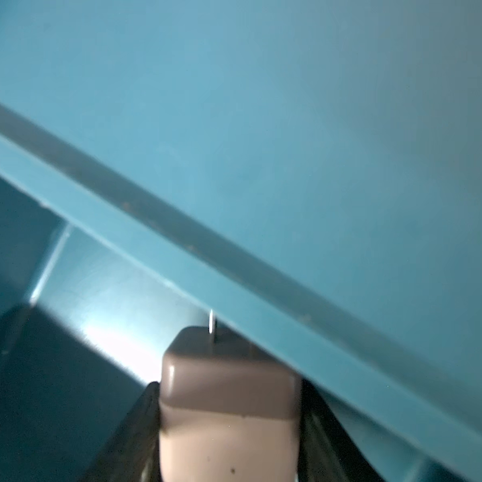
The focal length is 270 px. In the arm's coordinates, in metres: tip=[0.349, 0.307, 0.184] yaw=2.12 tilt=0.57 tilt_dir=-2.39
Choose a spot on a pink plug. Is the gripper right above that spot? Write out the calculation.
Pink plug: at (227, 422)
Where the gripper would land: (229, 393)
Error right in the picture ≈ 0.003 m
Error up in the picture ≈ 0.003 m
Picture right, in the arm's axes = (cos(yaw), sin(yaw)) = (cos(2.12), sin(2.12)) = (-0.522, 0.853)
Picture up, in the arm's axes = (-sin(yaw), cos(yaw)) = (-0.853, -0.522)
Move = error right × picture right + error up × picture up = 0.003 × (-0.522, 0.853) + 0.003 × (-0.853, -0.522) = (-0.004, 0.001) m
New position = tip + move = (0.349, 0.307) + (-0.004, 0.001) = (0.345, 0.308) m
Distance to move = √((-0.004)² + 0.001²) = 0.004 m
Lined up (within 0.02 m)? 0.004 < 0.02, so yes
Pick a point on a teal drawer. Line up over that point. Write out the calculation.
Teal drawer: at (309, 124)
Where the gripper would land: (229, 393)
Error right in the picture ≈ 0.021 m
Error up in the picture ≈ 0.065 m
Picture right, in the arm's axes = (cos(yaw), sin(yaw)) = (cos(2.12), sin(2.12)) = (-0.522, 0.853)
Picture up, in the arm's axes = (-sin(yaw), cos(yaw)) = (-0.853, -0.522)
Move = error right × picture right + error up × picture up = 0.021 × (-0.522, 0.853) + 0.065 × (-0.853, -0.522) = (-0.066, -0.016) m
New position = tip + move = (0.349, 0.307) + (-0.066, -0.016) = (0.283, 0.291) m
Distance to move = √((-0.066)² + (-0.016)²) = 0.068 m
Lined up already (within 0.02 m)? 0.068 ≥ 0.02, so no
